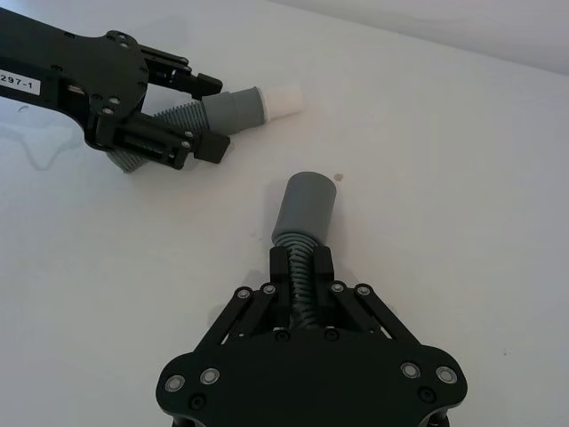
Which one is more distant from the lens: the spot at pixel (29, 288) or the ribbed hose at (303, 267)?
the spot at pixel (29, 288)
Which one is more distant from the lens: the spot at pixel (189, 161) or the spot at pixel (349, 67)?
the spot at pixel (349, 67)
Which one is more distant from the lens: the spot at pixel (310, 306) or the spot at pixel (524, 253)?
the spot at pixel (524, 253)
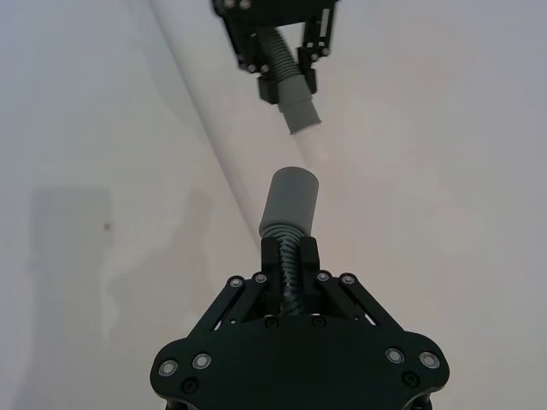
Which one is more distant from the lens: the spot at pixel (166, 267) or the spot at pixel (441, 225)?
the spot at pixel (441, 225)
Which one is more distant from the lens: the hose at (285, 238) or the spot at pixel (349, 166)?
the spot at pixel (349, 166)
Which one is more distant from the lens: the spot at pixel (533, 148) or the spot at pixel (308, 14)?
the spot at pixel (533, 148)
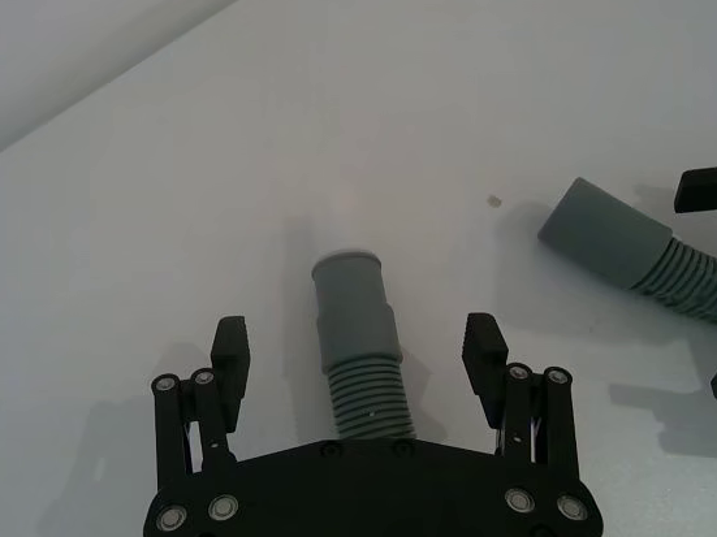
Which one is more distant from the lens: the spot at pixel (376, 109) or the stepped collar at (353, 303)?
the spot at pixel (376, 109)
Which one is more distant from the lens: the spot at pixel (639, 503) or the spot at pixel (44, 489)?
the spot at pixel (639, 503)
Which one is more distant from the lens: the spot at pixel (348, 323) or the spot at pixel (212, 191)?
the spot at pixel (212, 191)
